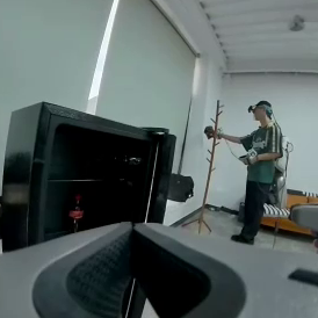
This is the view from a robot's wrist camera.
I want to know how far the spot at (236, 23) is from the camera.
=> 6.8 feet
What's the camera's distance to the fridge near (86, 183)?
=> 2.4 feet
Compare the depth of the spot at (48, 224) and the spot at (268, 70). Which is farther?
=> the spot at (268, 70)
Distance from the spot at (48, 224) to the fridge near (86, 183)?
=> 0.8 feet
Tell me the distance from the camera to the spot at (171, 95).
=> 6.9 feet
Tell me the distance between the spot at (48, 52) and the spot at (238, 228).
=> 10.3 feet
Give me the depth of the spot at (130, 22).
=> 4.2 feet
